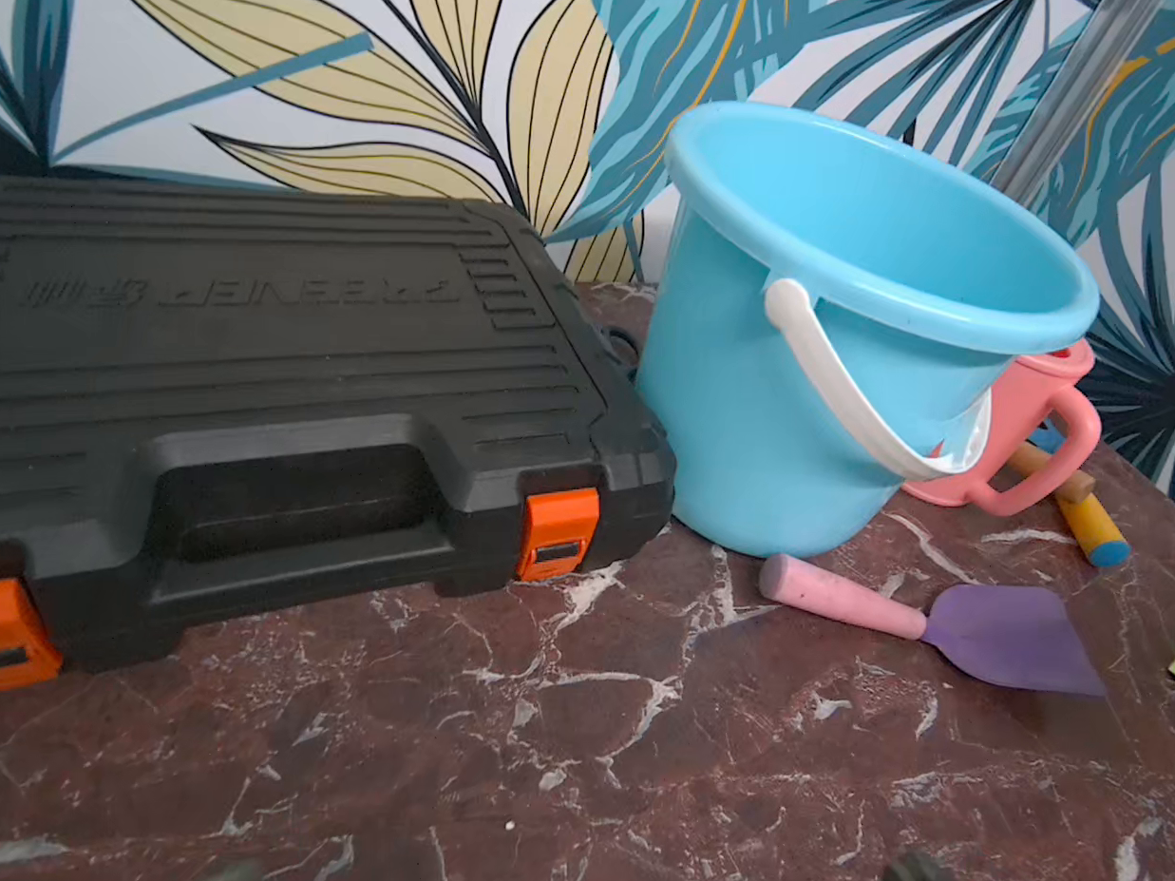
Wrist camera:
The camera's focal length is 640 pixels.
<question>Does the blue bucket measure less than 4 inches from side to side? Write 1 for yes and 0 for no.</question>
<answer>0</answer>
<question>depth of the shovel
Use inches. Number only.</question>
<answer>15.5</answer>
